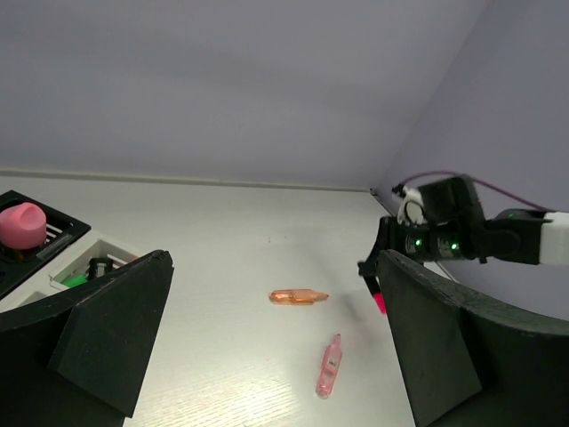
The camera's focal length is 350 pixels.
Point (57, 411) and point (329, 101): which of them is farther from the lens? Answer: point (329, 101)
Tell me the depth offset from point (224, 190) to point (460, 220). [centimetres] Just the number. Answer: -34.1
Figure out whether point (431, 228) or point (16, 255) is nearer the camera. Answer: point (16, 255)
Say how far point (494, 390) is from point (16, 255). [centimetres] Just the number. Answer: 43.6
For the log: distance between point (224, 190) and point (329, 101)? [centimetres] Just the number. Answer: 33.6
